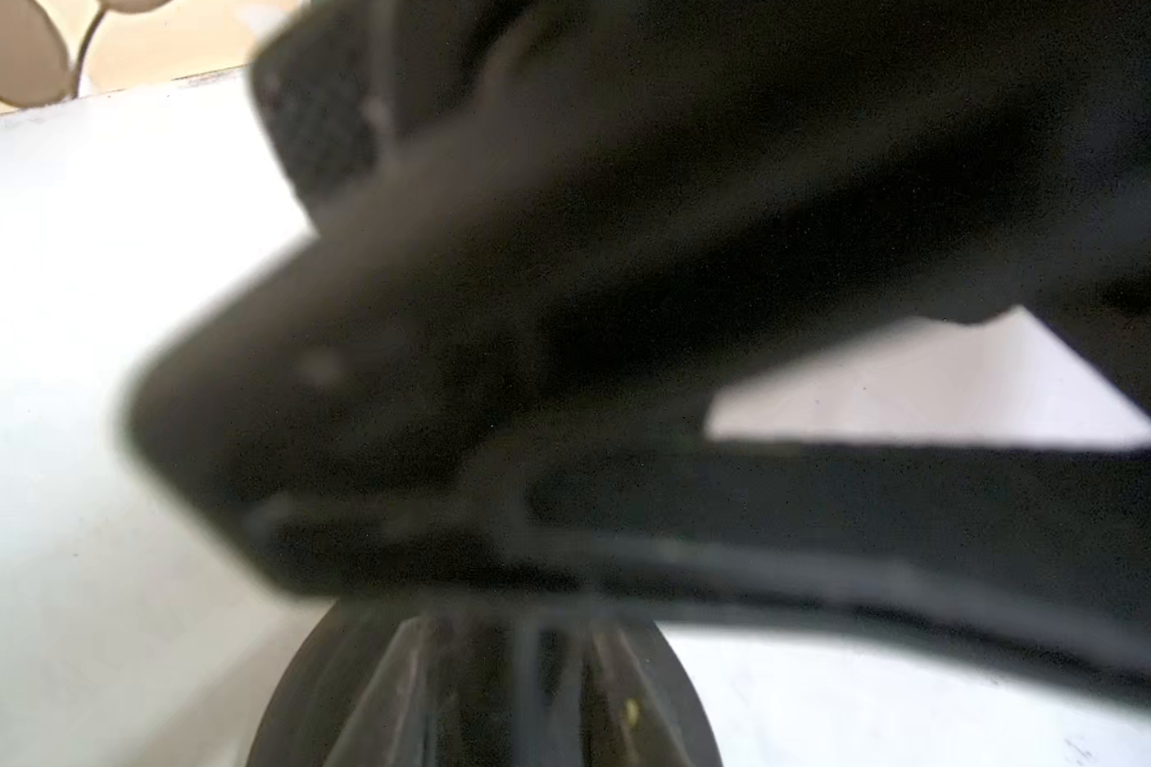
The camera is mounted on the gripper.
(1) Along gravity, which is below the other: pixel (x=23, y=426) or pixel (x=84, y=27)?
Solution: Pixel (x=23, y=426)
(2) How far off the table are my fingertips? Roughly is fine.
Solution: ~7 cm
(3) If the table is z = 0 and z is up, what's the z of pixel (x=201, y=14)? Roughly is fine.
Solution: ~3 cm
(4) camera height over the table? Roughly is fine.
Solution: ~17 cm
